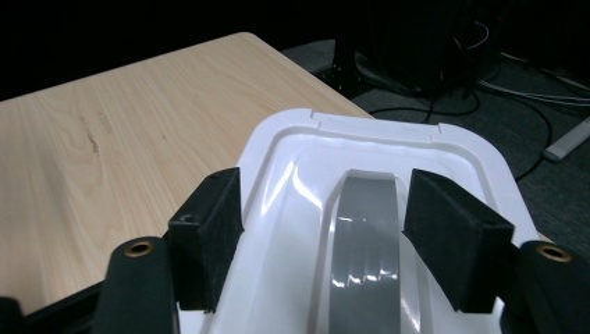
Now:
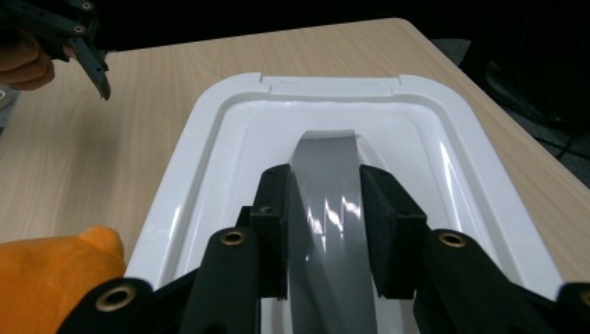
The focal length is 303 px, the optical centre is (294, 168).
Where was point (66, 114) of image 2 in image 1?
out of view
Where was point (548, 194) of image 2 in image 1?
hidden
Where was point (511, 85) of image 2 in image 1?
[377, 70]
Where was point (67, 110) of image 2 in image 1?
out of view
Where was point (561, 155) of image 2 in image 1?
[428, 117]
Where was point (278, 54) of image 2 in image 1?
[135, 84]
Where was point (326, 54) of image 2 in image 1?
[180, 75]
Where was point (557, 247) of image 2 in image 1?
hidden
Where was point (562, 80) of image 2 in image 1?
[411, 57]
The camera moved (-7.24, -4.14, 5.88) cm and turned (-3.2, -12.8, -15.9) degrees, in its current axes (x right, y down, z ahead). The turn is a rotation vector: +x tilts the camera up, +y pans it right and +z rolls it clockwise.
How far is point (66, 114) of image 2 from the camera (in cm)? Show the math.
Match in image 1: out of view, so can't triangulate
Estimated depth ~ 37.1 cm
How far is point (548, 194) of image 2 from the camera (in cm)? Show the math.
Match in image 1: hidden, so can't triangulate
Estimated depth ~ 30.7 cm
